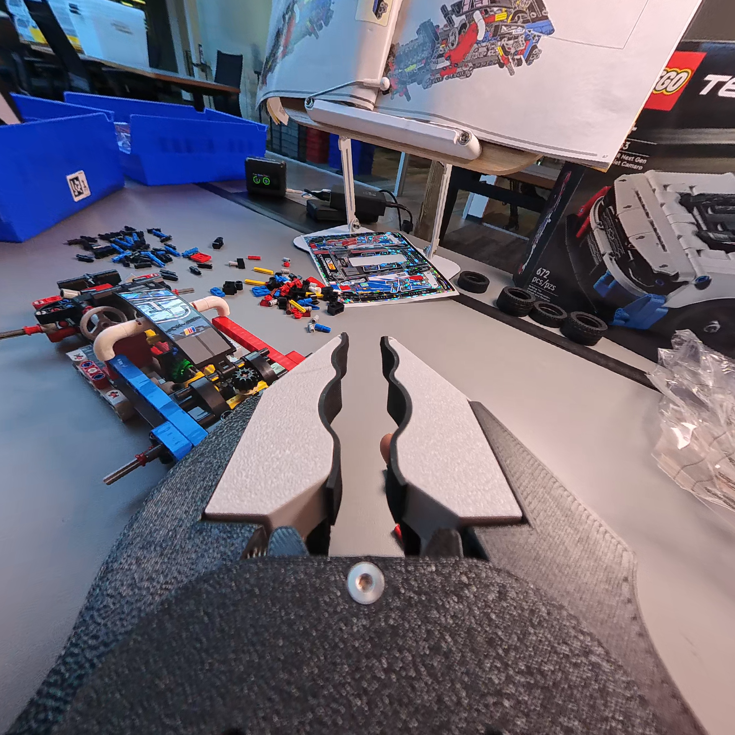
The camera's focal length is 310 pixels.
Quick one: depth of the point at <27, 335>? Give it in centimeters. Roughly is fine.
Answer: Estimated at 24 centimeters.
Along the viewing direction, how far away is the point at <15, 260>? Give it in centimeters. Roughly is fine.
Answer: About 31 centimeters from the camera.
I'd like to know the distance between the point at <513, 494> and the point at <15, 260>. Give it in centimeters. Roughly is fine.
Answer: roughly 48 centimeters
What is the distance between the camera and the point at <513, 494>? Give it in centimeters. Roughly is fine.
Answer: Roughly 7 centimeters from the viewpoint.
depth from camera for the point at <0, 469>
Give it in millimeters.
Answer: The point at <0, 469> sits about 164 millimeters away.
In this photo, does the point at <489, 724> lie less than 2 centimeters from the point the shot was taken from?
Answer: No.
